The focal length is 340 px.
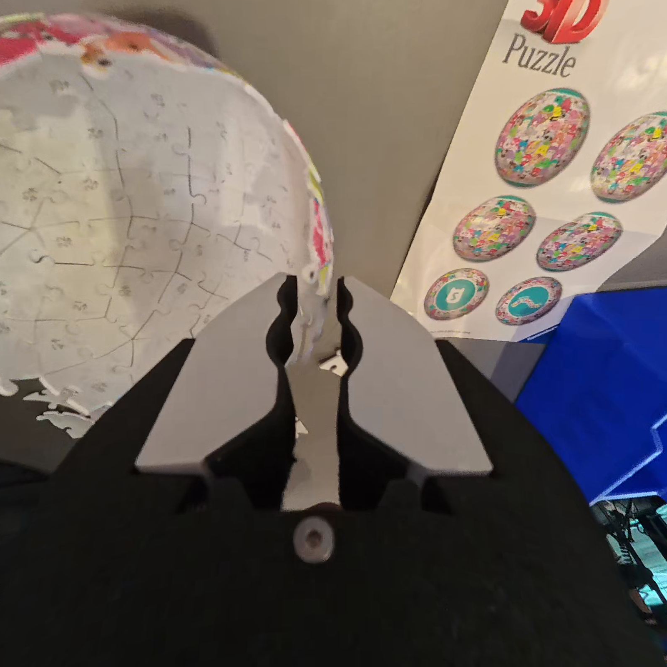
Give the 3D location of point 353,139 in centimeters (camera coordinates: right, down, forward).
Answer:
(0.9, -9.5, 15.6)

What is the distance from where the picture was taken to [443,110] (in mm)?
152

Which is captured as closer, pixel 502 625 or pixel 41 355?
pixel 502 625

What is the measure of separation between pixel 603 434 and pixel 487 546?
0.780 feet

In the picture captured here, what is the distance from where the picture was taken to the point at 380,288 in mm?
226

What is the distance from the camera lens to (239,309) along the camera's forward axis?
103 millimetres

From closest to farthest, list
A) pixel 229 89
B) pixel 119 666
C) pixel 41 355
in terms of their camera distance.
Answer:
pixel 119 666
pixel 229 89
pixel 41 355

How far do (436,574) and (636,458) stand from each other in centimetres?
22.8

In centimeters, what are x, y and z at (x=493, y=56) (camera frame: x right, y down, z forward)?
(6.9, -12.1, 13.9)

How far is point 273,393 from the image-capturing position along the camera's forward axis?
7.8 centimetres

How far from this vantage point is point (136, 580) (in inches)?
1.83

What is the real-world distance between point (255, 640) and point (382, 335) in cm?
6.9

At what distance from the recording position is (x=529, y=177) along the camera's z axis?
18.1cm

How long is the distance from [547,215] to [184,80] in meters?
0.199

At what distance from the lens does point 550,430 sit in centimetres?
29.0

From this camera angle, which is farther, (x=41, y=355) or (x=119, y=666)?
(x=41, y=355)

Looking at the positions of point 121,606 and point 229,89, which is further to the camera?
point 229,89

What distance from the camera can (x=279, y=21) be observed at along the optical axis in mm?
122

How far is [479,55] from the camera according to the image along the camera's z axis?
0.138 meters

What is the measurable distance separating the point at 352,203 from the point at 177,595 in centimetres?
17.4

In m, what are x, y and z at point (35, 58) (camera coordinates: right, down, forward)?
(-0.057, -0.053, 0.057)

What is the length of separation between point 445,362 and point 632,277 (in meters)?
0.243

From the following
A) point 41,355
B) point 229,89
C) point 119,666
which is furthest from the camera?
point 41,355
